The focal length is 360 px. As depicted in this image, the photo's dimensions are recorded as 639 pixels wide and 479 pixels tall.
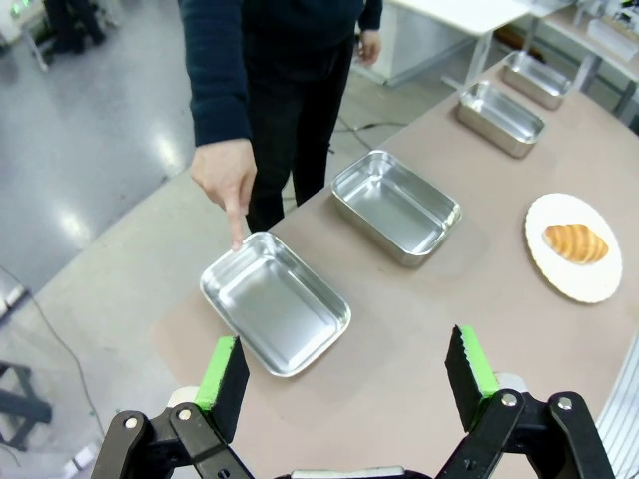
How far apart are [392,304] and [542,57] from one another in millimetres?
2940

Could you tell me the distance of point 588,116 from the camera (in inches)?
29.41

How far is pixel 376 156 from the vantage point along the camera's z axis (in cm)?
57.8

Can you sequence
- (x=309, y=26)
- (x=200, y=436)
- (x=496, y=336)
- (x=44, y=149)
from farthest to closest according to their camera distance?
(x=44, y=149)
(x=309, y=26)
(x=496, y=336)
(x=200, y=436)

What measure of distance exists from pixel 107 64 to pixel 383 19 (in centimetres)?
237.5

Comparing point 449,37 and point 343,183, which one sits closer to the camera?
point 343,183

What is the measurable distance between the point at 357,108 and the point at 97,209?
1.60 meters

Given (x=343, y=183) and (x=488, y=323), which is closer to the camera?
(x=488, y=323)

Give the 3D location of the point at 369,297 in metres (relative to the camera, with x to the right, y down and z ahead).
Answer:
(0.071, 0.075, 0.509)

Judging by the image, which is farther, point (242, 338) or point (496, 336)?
point (496, 336)

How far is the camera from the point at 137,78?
7.706ft

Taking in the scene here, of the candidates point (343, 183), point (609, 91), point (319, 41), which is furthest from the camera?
point (609, 91)

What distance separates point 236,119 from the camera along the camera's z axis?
0.47m

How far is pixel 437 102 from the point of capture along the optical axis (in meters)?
2.06

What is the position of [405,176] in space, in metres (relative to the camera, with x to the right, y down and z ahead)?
(0.140, -0.112, 0.573)

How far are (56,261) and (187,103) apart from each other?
128.4 centimetres

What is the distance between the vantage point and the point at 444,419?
418mm

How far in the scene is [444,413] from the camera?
1.384ft

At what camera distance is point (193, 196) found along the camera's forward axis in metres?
1.76

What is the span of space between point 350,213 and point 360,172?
87mm

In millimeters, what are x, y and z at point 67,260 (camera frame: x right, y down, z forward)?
(-1313, 83, 1567)

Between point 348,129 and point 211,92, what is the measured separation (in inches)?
62.80

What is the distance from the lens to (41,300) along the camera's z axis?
145.3 cm
